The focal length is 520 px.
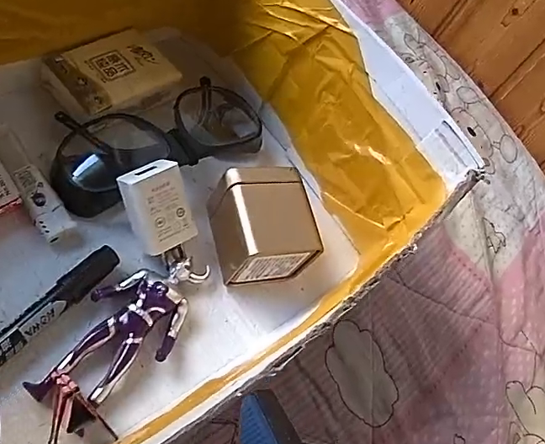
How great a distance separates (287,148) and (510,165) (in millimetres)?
274

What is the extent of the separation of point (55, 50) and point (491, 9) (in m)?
0.43

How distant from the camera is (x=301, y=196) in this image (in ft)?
0.94

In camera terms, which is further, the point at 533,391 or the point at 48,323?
the point at 533,391

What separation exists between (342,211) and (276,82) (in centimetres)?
9.3

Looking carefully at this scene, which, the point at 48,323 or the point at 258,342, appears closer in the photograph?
the point at 48,323

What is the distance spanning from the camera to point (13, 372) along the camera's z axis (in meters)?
0.22

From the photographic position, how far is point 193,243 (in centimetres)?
29.6

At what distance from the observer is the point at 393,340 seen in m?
0.33

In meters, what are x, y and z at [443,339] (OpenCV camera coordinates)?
(0.125, 0.078, 0.349)

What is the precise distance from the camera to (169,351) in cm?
25.5

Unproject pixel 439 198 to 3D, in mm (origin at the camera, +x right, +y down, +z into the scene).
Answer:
(92, -14, 274)

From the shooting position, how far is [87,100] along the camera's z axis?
285 millimetres

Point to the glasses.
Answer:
(161, 145)

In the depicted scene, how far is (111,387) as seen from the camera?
236mm

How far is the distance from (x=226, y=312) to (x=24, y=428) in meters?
0.13

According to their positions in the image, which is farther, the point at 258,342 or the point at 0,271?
the point at 258,342

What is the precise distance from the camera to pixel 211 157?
331 millimetres
